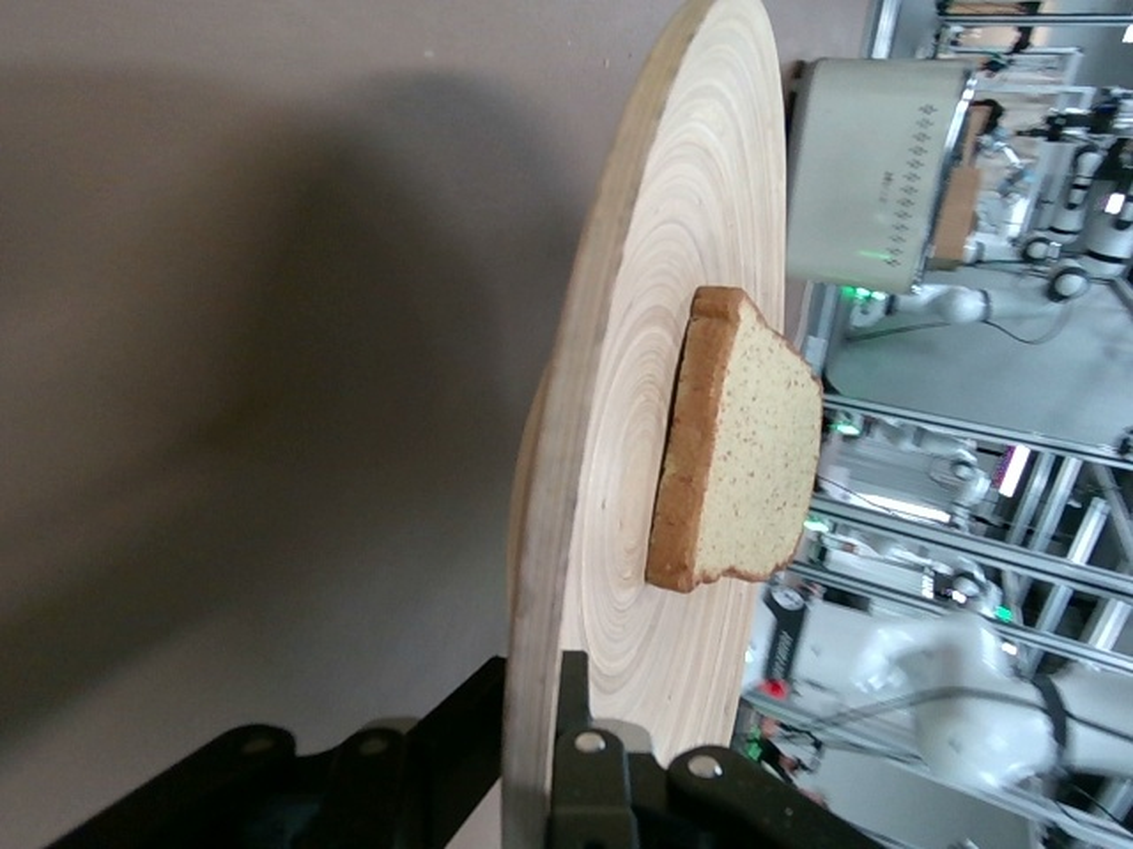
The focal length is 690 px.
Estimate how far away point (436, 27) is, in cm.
23.8
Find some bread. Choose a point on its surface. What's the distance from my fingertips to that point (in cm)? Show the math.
Where the fingertips would meet: pixel (528, 691), depth ≈ 16.4 cm
Bread: pixel (746, 428), depth ≈ 23.4 cm
Forward = object depth - fingertip depth = 23.4 - 16.4 = 7.0 cm
Right of the fingertips ≈ 7.0 cm
Down from the fingertips ≈ -6.3 cm
Straight-line distance = √(forward² + right² + down²) = √(7.0² + 7.0² + (-6.3)²) = 11.7 cm
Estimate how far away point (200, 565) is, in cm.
19.9
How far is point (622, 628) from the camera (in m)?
0.21
